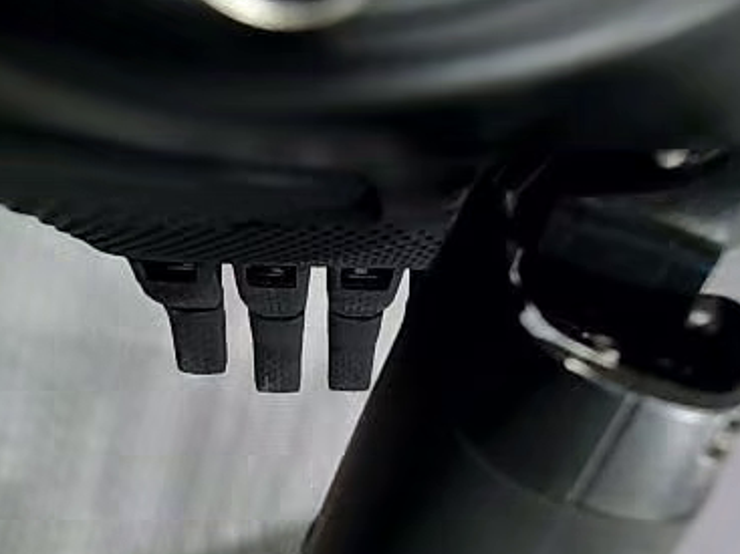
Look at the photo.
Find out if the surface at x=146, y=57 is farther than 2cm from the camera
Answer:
Yep.
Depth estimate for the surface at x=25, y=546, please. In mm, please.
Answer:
720mm.
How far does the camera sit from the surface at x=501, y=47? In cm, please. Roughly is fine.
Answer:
5cm.
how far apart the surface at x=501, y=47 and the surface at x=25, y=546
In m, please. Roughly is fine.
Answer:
0.88m.
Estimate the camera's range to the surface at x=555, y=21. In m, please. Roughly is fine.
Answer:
0.05m.
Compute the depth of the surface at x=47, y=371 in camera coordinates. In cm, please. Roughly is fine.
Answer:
73cm.
